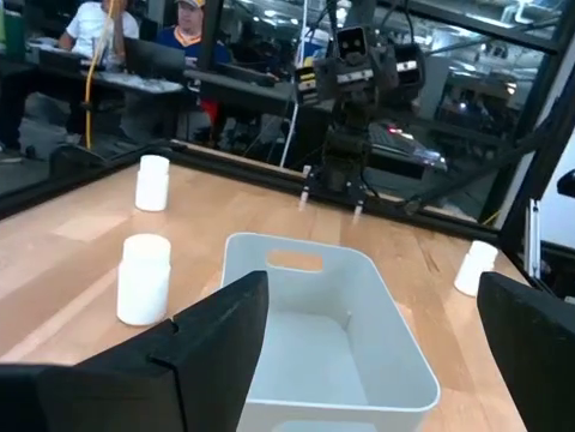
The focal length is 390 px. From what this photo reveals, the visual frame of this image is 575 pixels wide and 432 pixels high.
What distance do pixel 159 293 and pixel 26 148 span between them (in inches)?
131.75

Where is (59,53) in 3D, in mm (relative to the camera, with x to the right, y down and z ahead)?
(-1208, -866, 2189)

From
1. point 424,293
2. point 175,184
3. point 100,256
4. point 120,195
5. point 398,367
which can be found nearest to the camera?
point 398,367

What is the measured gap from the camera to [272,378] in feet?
1.02

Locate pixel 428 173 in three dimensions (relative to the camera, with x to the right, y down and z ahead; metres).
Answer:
(0.415, -0.125, 1.104)

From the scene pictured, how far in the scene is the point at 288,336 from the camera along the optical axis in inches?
14.40

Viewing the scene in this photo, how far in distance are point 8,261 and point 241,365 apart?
0.40m

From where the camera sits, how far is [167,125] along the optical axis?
7.962ft

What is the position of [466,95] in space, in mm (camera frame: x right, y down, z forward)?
(1624, -1092, 3365)

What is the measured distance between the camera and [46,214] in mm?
496

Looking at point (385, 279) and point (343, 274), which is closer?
point (343, 274)

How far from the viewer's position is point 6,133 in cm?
292.9

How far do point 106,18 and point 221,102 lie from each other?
172.4 centimetres

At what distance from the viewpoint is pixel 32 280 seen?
374mm

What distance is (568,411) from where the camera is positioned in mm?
64

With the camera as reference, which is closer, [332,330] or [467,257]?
[332,330]

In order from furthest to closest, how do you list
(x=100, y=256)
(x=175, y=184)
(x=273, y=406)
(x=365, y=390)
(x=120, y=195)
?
1. (x=175, y=184)
2. (x=120, y=195)
3. (x=100, y=256)
4. (x=365, y=390)
5. (x=273, y=406)

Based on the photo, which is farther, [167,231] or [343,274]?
[167,231]

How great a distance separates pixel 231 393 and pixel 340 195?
679mm

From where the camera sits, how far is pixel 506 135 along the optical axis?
337.6 centimetres

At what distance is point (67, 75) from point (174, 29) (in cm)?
81.0

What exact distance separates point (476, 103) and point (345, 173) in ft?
10.54

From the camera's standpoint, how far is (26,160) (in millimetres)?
3041
